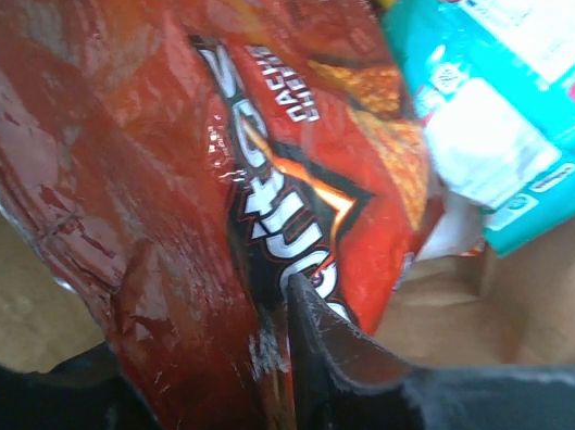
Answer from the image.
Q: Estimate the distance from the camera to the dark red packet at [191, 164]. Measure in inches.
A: About 4.7 inches.
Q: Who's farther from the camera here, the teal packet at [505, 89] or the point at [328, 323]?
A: The teal packet at [505, 89].
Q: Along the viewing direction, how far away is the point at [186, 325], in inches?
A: About 3.8 inches.
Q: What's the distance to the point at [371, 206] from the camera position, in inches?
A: About 7.0 inches.
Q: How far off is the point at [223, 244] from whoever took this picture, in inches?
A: About 4.7 inches.
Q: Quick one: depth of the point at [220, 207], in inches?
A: About 4.9 inches.
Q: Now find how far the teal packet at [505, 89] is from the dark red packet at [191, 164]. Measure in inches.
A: About 6.7 inches.
